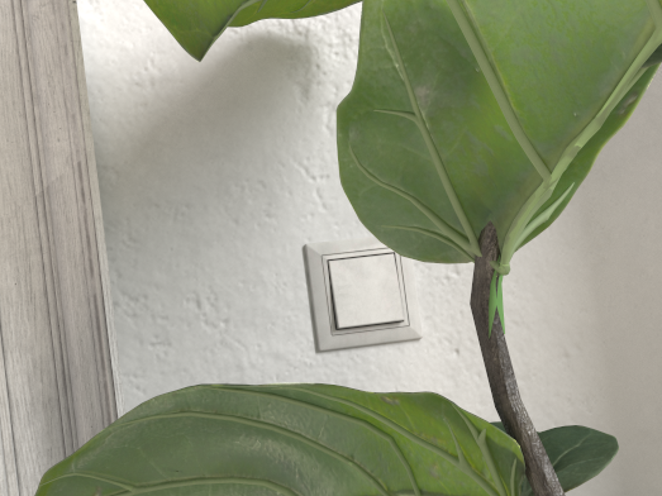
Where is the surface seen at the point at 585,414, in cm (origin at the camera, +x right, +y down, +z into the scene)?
(19, 13, 87)

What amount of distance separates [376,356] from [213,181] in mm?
177

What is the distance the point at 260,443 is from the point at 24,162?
1.07ft

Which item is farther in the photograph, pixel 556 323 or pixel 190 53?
pixel 556 323

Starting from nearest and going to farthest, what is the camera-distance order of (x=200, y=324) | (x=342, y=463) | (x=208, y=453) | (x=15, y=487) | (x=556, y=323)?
(x=342, y=463) < (x=208, y=453) < (x=15, y=487) < (x=200, y=324) < (x=556, y=323)

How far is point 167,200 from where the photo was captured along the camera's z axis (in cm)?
81

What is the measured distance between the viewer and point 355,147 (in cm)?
49

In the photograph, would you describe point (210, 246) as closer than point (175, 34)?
No

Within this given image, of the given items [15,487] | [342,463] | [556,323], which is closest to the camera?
[342,463]

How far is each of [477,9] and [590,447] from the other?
0.20 meters

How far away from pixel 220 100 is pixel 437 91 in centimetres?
40

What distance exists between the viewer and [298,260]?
83 cm

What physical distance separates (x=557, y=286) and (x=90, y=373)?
362 millimetres

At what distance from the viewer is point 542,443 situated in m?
0.51

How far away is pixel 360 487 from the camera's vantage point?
0.54 metres

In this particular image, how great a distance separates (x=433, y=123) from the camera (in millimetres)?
465

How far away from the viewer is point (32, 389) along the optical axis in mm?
772

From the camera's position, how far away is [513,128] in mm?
436

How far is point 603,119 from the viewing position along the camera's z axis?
1.36 ft

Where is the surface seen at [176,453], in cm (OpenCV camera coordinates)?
(-8, 11, 59)

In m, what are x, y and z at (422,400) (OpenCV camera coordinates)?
(0.04, 0.07, 0.48)

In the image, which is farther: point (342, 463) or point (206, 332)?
point (206, 332)
